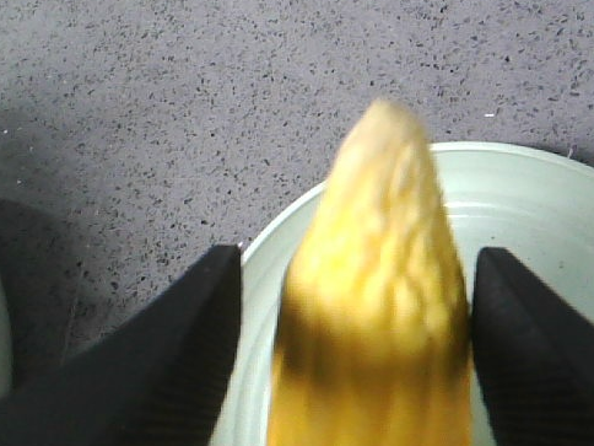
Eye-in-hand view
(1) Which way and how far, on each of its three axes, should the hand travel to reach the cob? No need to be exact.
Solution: right 0 cm, down 0 cm, back 2 cm
